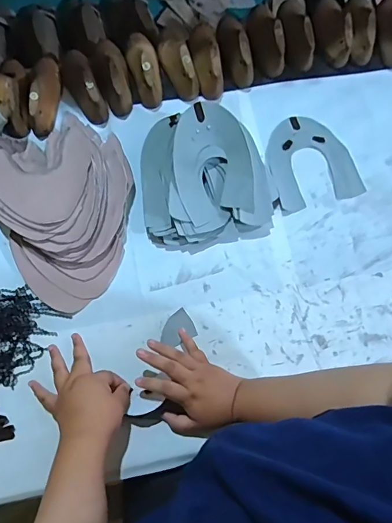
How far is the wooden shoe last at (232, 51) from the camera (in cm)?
71.4
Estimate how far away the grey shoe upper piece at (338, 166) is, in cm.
70.2
